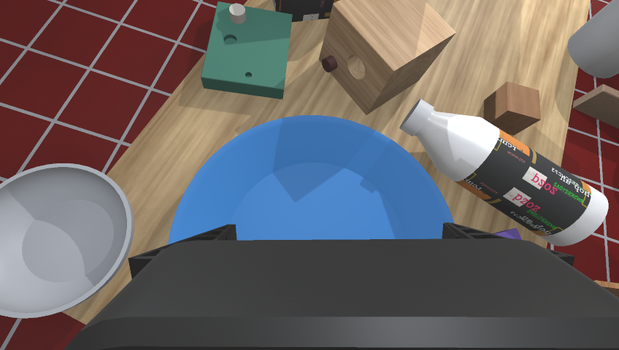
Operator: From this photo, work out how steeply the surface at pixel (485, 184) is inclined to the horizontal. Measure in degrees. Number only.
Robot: 72
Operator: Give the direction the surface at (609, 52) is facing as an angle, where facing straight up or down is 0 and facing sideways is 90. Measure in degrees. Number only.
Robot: 87
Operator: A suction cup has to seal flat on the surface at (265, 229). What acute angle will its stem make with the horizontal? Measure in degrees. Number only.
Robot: 90
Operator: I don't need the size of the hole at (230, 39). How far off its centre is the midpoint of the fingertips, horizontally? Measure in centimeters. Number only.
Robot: 20.0
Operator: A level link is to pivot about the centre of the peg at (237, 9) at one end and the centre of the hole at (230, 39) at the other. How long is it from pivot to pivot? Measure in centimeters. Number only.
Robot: 2.6
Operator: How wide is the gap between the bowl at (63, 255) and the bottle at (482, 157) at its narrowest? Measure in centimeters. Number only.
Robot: 21.9
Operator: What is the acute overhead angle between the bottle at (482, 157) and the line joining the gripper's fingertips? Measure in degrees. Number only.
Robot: 33
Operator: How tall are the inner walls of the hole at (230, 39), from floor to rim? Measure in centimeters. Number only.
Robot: 0.4
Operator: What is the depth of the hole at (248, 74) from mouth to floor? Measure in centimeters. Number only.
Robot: 0.5
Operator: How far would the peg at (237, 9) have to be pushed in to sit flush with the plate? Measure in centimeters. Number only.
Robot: 1.0
